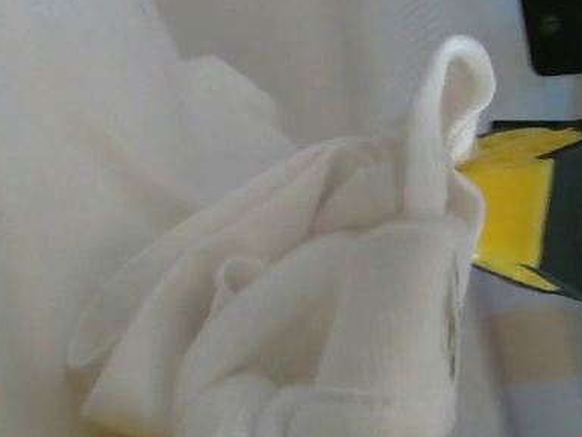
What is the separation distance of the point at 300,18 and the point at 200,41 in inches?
6.30

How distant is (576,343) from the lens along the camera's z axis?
725mm

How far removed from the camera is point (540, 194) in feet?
0.63

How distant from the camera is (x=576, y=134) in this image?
0.709ft

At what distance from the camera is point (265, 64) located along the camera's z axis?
0.46 meters

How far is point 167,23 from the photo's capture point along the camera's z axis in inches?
14.94

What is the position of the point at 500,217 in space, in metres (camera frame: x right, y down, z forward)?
(0.066, 0.000, 0.194)

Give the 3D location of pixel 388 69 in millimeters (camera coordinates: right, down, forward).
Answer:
(92, -143, 584)

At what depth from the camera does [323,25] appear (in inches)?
22.49

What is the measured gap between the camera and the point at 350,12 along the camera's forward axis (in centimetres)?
62.0

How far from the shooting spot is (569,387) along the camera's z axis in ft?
2.39

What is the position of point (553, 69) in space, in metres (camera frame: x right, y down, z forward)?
(0.105, -0.060, 0.248)

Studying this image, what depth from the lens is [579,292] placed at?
0.21 metres
